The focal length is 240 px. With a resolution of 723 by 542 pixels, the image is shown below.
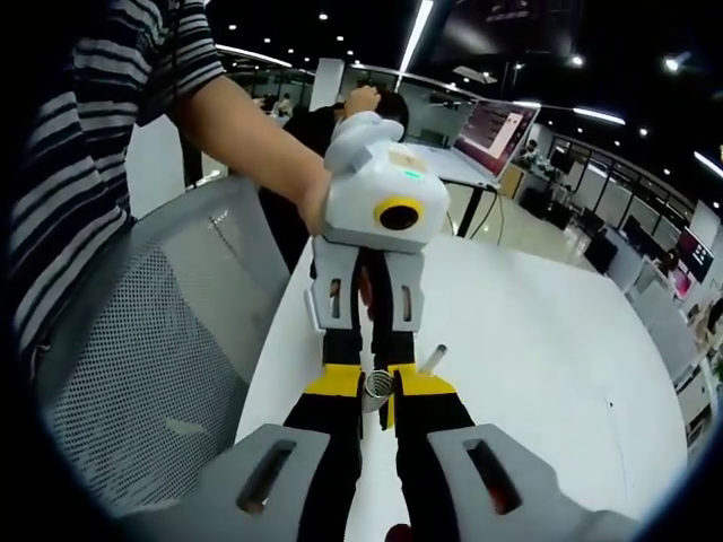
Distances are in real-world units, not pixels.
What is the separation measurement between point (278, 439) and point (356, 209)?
0.384ft

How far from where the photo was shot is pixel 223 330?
0.743ft

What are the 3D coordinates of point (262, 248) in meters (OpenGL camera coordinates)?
(-0.152, 0.027, -0.312)

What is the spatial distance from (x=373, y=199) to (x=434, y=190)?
3.4 cm

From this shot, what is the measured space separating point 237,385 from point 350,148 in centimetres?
26.7

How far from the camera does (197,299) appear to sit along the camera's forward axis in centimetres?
20.0

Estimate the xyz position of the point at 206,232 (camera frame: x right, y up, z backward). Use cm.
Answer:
(-18.3, 4.0, -21.8)

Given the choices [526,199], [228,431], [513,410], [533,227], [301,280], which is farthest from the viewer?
[526,199]

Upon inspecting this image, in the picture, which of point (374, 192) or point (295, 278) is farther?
point (295, 278)

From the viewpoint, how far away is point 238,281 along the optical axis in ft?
0.869

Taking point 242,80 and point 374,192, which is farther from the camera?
point 242,80

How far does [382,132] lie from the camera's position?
12.7cm

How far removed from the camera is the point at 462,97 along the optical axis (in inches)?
169.44

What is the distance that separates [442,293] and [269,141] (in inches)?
13.52

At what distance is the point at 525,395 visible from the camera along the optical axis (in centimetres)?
24.7

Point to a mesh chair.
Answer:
(148,373)

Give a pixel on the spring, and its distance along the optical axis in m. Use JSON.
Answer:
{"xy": [376, 387], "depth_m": 0.114}

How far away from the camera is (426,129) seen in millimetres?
4776

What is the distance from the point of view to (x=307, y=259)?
40.6 centimetres
